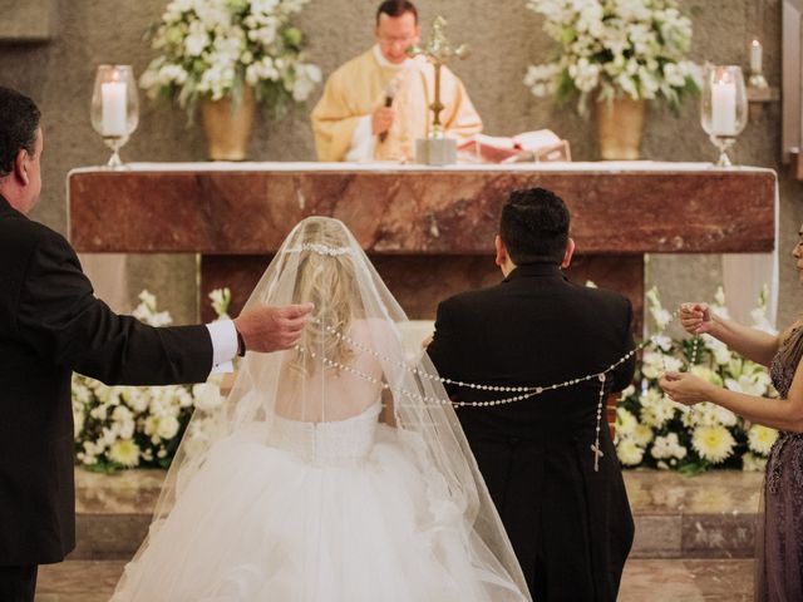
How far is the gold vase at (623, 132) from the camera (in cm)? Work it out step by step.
Edges: (620, 96), (620, 160)
Real size ≈ 34.6 cm
Size in the image = 160 − 96 = 64 px
Focal length ≈ 1440 px
Distance = focal length × real size ÷ size in the image = 1440 × 34.6 ÷ 64 = 778.5 cm
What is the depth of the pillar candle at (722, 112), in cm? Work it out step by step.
Edges: (723, 82), (723, 136)
Real size ≈ 22.8 cm
Size in the image = 136 − 82 = 54 px
Distance = focal length × real size ÷ size in the image = 1440 × 22.8 ÷ 54 = 608.0 cm
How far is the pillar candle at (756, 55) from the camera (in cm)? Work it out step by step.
Edges: (756, 39), (756, 73)
Real size ≈ 18.4 cm
Size in the image = 73 − 39 = 34 px
Distance = focal length × real size ÷ size in the image = 1440 × 18.4 ÷ 34 = 779.3 cm
